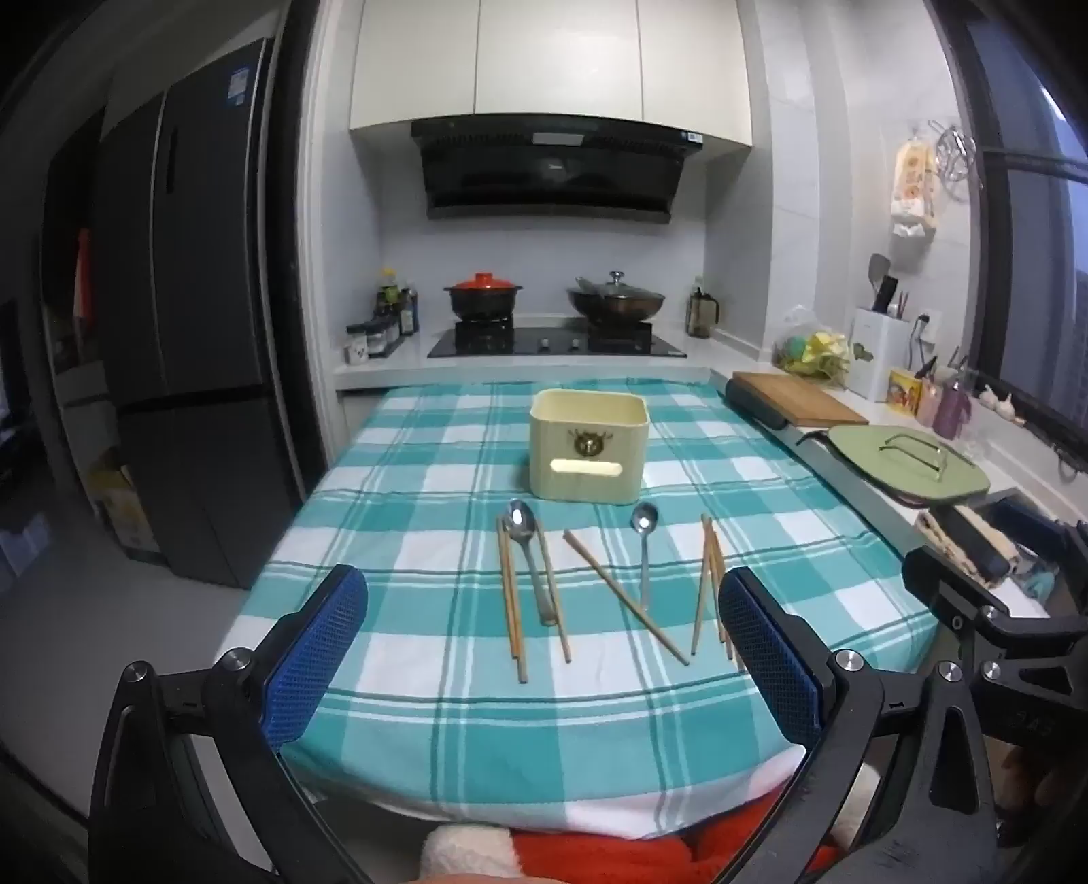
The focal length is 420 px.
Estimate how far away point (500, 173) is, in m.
1.160
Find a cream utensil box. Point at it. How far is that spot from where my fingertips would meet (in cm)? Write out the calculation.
Where the fingertips would meet: at (539, 560), depth ≈ 13.1 cm
Cream utensil box: at (587, 440), depth ≈ 55.2 cm
Ahead = object depth - fingertip depth = 55.2 - 13.1 = 42.1 cm
Right of the fingertips ≈ 6.2 cm
Down from the fingertips ≈ -4.8 cm
Straight-line distance = sqrt(ahead^2 + right^2 + down^2) = sqrt(42.1^2 + 6.2^2 + (-4.8)^2) = 42.8 cm
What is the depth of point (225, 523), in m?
1.124
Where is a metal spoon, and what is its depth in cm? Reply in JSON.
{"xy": [519, 520], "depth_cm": 52.5}
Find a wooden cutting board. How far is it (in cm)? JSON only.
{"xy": [799, 400], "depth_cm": 78.3}
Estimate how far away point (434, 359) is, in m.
1.094
